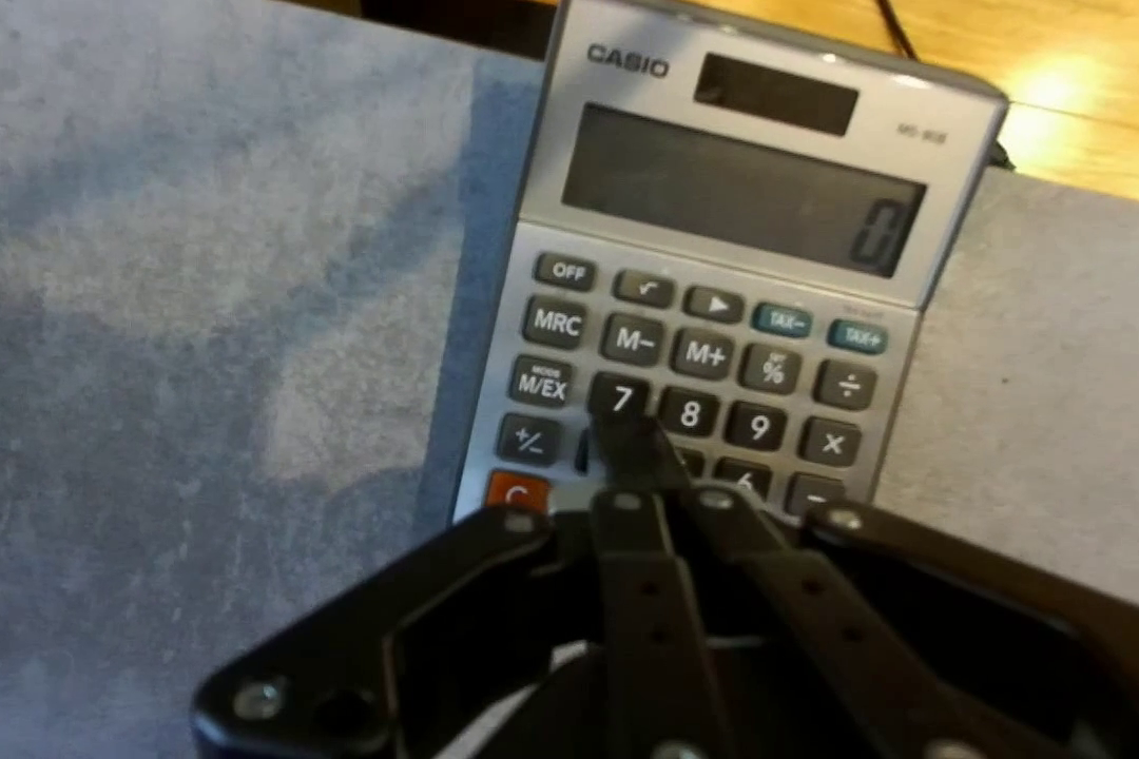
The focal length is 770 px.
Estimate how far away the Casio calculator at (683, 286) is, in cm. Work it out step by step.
Actual size: about 10.1 cm
Edges: (511, 250), (916, 336)
Size in pixels = sqrt((916 - 511)^2 + (336 - 250)^2) = 414 px
Distance = focal length * actual size / size in pixels = 770 * 10.1 / 414 = 18.8 cm
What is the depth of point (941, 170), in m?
0.178
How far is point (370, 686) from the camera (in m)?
0.088
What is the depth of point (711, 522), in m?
0.121
